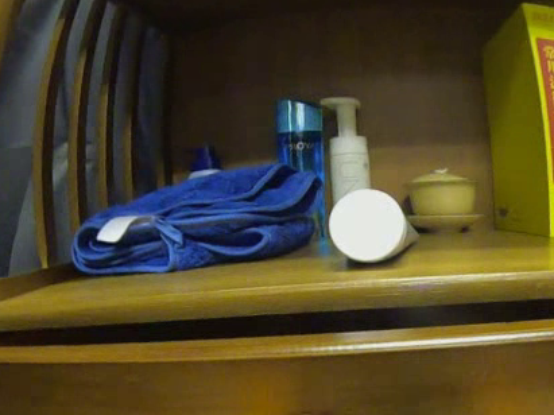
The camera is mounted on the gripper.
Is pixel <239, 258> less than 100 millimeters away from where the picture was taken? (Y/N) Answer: N
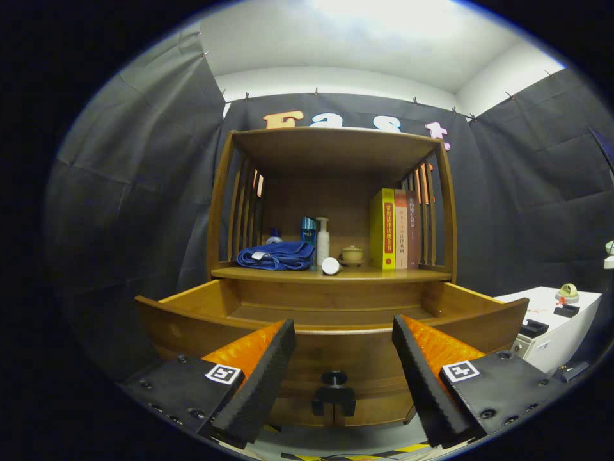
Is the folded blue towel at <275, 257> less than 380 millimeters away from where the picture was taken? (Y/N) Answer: N
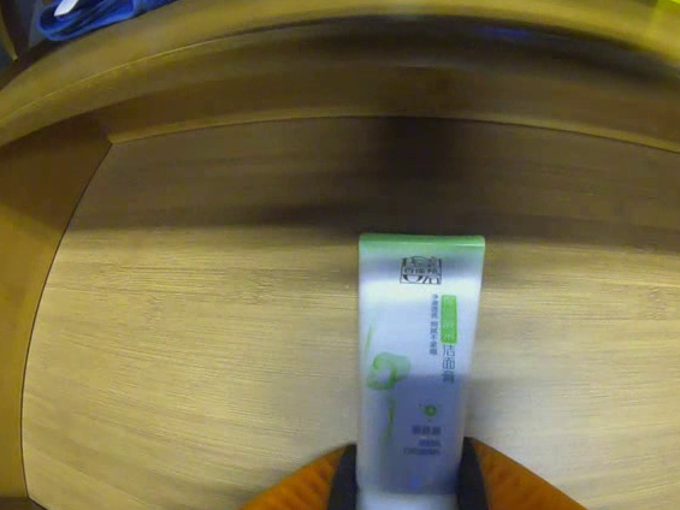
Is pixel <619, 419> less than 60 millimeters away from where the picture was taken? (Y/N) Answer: N
